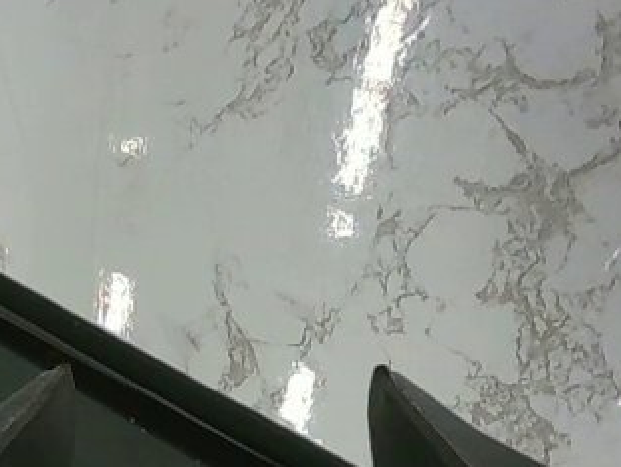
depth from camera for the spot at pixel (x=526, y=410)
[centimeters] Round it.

Approx. 24 centimeters

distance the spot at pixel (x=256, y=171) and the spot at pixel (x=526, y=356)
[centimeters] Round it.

Approx. 10 centimeters

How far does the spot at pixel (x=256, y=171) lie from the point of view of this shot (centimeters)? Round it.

Approx. 25 centimeters

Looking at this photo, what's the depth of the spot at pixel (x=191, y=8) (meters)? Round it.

Approx. 0.25 meters

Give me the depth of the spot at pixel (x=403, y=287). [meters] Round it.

Approx. 0.24 meters

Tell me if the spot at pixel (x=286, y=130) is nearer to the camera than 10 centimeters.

Nope

